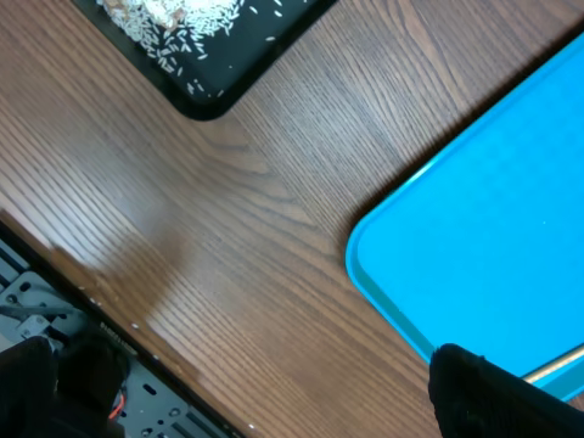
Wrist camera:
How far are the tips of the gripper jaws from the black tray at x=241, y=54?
About 26.2 cm.

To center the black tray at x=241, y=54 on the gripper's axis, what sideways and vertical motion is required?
Left by 0.3 cm, up by 5.4 cm.

